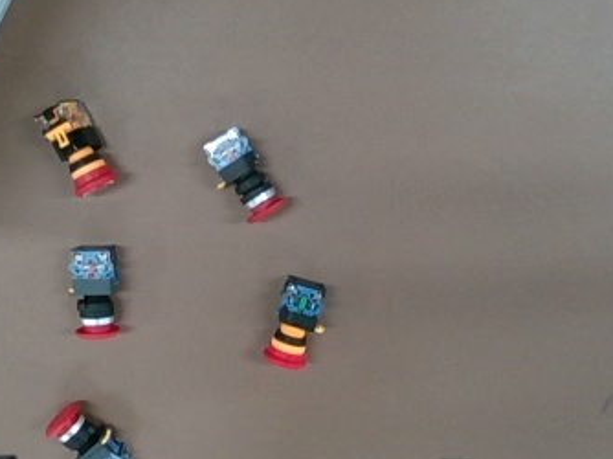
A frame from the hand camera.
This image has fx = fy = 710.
Could you check if the spot at pixel (x=257, y=283) is closer to the camera than 500 mm? (Y/N) -> N
what is distance of the spot at pixel (x=199, y=103) to the camera -> 596 mm
Is the spot at pixel (x=483, y=142) less than 900 mm from the camera? (Y/N) -> Y
What is the distance between the camera and the spot at pixel (x=81, y=325)? -> 597 mm
What is the distance between the camera and the spot at pixel (x=243, y=292)? -> 627 mm
Could you estimate how far the spot at pixel (x=329, y=347) is from the camera? -> 641 mm
